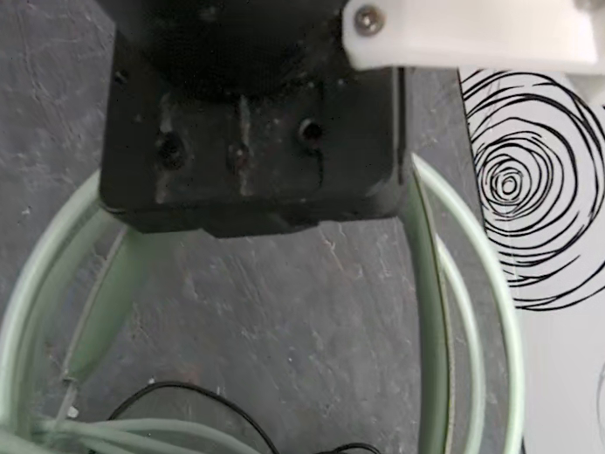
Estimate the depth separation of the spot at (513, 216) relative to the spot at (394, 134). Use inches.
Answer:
24 in
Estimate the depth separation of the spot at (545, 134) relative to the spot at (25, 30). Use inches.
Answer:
13 in
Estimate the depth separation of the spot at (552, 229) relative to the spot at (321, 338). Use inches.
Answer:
8 in
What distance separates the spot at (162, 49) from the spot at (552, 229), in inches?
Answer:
26 in
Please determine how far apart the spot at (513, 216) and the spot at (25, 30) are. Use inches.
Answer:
23 in
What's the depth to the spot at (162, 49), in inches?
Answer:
5 in
